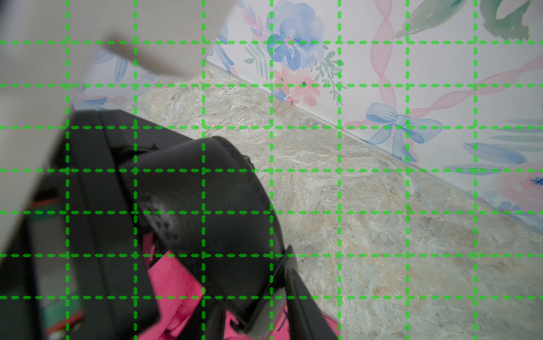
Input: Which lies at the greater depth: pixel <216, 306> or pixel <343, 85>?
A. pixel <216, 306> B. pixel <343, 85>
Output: B
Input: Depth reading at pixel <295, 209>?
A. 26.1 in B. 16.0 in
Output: B
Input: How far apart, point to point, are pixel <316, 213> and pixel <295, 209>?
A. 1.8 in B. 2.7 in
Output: A
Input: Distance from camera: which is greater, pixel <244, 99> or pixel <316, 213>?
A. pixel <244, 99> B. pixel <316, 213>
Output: A
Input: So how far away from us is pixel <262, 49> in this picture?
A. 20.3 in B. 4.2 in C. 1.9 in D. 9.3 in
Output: A
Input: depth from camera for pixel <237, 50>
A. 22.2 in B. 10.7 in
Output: A
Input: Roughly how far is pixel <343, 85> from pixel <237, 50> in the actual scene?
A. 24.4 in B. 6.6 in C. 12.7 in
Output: C
